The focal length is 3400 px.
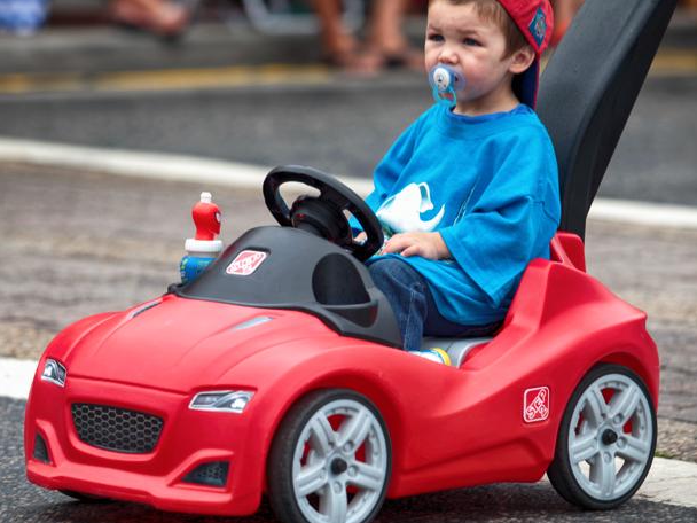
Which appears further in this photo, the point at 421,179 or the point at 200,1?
the point at 200,1

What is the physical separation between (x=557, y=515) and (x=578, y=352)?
385 mm

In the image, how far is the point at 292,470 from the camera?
661cm

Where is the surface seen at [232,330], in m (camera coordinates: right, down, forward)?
(-0.23, 0.14, 6.84)

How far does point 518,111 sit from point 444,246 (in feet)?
1.50

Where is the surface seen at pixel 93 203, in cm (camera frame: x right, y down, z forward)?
(-122, -28, 1629)

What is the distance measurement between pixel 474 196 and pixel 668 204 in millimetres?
9481

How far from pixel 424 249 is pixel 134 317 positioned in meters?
0.73

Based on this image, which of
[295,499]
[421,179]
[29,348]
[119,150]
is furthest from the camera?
[119,150]

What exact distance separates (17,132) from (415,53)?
7712 millimetres

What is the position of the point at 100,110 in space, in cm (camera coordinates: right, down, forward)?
(-160, -97, 2189)

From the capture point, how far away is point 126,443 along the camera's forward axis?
6815 millimetres

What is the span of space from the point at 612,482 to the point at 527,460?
30 cm

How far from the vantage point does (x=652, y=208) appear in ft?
55.3

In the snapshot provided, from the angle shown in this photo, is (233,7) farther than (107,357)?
Yes

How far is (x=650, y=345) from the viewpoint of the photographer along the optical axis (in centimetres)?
780

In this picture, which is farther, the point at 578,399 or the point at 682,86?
the point at 682,86

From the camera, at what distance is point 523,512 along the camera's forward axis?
760 centimetres

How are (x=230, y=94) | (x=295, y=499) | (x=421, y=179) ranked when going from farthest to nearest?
(x=230, y=94) → (x=421, y=179) → (x=295, y=499)

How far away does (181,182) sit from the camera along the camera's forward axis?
57.5 feet

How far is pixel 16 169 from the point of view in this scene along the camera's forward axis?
17910 millimetres

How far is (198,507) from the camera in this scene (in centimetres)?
661

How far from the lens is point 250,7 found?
2843 cm
